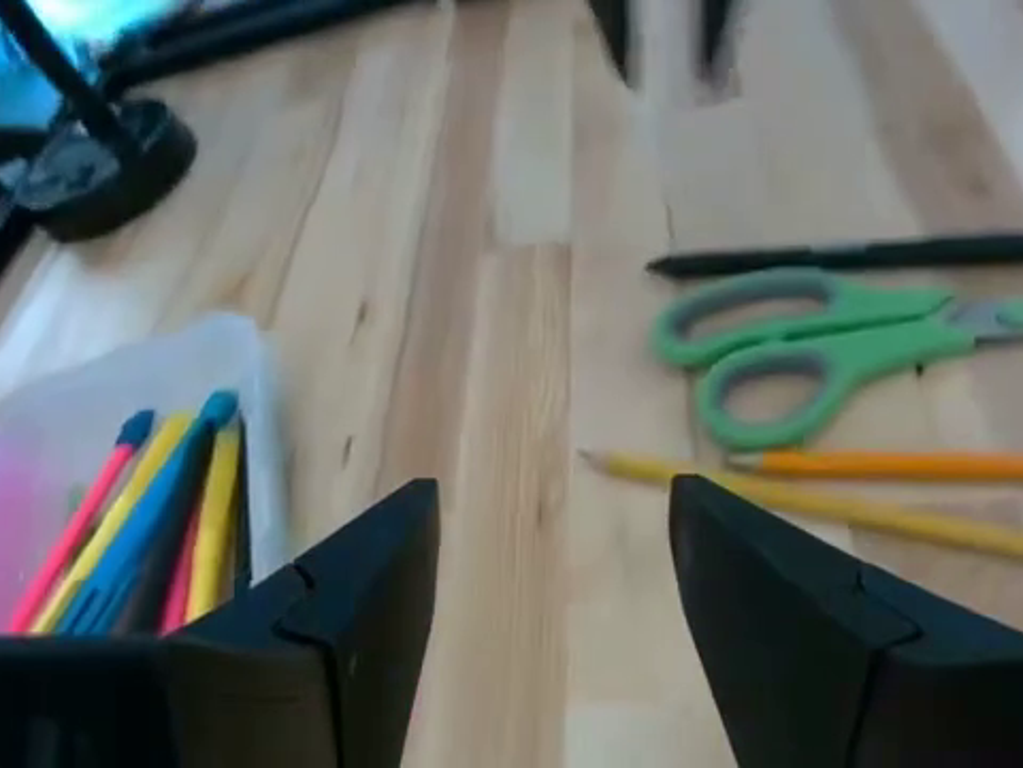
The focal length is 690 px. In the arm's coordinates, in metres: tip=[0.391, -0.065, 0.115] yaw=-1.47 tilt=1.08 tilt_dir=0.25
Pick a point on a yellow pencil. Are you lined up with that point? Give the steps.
Yellow pencil: at (928, 525)
Going straight down, the gripper lands at: (645, 721)
Offset right in the picture ≈ 0.089 m
Offset up in the picture ≈ 0.044 m
Picture right, in the arm's axes = (cos(yaw), sin(yaw)) = (cos(-1.47), sin(-1.47)) = (0.101, -0.995)
Picture up, in the arm's axes = (-sin(yaw), cos(yaw)) = (0.995, 0.101)
Move = offset right · picture right + offset up · picture up = 0.089 · (0.101, -0.995) + 0.044 · (0.995, 0.101) = (0.053, -0.084) m
Target = tip + move = (0.391, -0.065) + (0.053, -0.084) = (0.444, -0.149) m
Distance to move = √(0.053² + (-0.084)²) = 0.099 m
Lined up (within 0.02 m)? 0.099 ≥ 0.02, so no
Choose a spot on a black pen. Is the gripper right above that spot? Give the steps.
Black pen: at (998, 246)
Going straight down, the gripper lands at: (645, 721)
Offset right in the picture ≈ 0.147 m
Offset up in the picture ≈ 0.140 m
Picture right, in the arm's axes = (cos(yaw), sin(yaw)) = (cos(-1.47), sin(-1.47)) = (0.101, -0.995)
Picture up, in the arm's axes = (-sin(yaw), cos(yaw)) = (0.995, 0.101)
Move = offset right · picture right + offset up · picture up = 0.147 · (0.101, -0.995) + 0.140 · (0.995, 0.101) = (0.154, -0.132) m
Target = tip + move = (0.391, -0.065) + (0.154, -0.132) = (0.545, -0.197) m
Distance to move = √(0.154² + (-0.132)²) = 0.203 m
Lined up (within 0.02 m)? 0.203 ≥ 0.02, so no
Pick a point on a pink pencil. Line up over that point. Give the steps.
Pink pencil: at (137, 427)
Going straight down, the gripper lands at: (645, 721)
Offset right in the picture ≈ -0.210 m
Offset up in the picture ≈ 0.137 m
Picture right, in the arm's axes = (cos(yaw), sin(yaw)) = (cos(-1.47), sin(-1.47)) = (0.101, -0.995)
Picture up, in the arm's axes = (-sin(yaw), cos(yaw)) = (0.995, 0.101)
Move = offset right · picture right + offset up · picture up = -0.210 · (0.101, -0.995) + 0.137 · (0.995, 0.101) = (0.115, 0.223) m
Target = tip + move = (0.391, -0.065) + (0.115, 0.223) = (0.506, 0.158) m
Distance to move = √(0.115² + 0.223²) = 0.251 m
Already lined up (within 0.02 m)? 0.251 ≥ 0.02, so no
